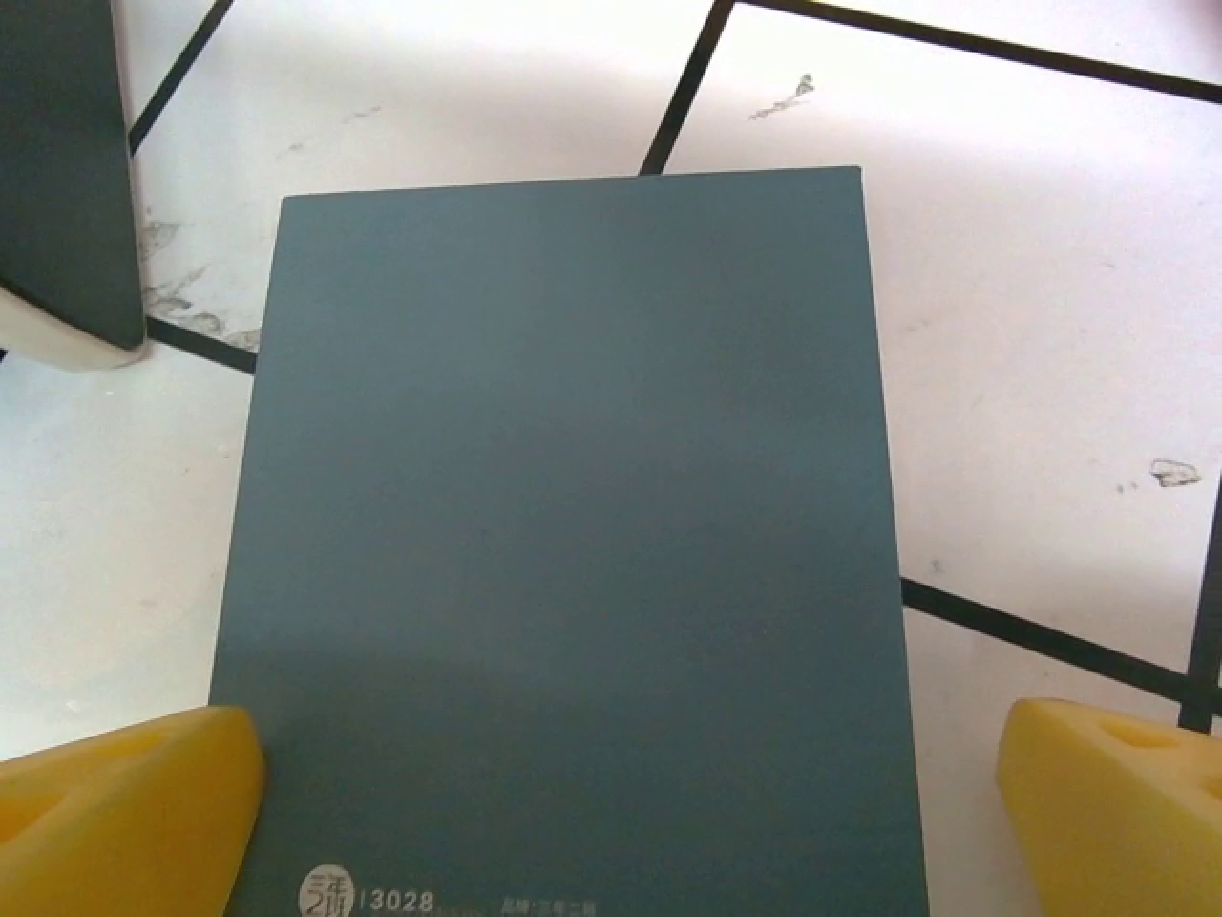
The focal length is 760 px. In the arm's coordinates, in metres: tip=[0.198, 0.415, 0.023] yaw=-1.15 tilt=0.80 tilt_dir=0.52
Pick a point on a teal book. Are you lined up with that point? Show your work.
Teal book: at (562, 640)
Going straight down, the gripper lands at: (627, 745)
Offset right in the image: about -0.008 m
Offset up in the image: about 0.014 m
Image right, in the arm's axes = (cos(yaw), sin(yaw)) = (cos(-1.15), sin(-1.15)) = (0.408, -0.913)
Image up, in the arm's axes = (-sin(yaw), cos(yaw)) = (0.913, 0.408)
Move = offset right * image right + offset up * image up = -0.008 * (0.408, -0.913) + 0.014 * (0.913, 0.408) = (0.010, 0.013) m
New position = tip + move = (0.198, 0.415) + (0.010, 0.013) = (0.208, 0.428) m
Length of the move = sqrt(0.010^2 + 0.013^2) = 0.016 m
Lined up (within 0.02 m)? 0.016 < 0.02, so yes
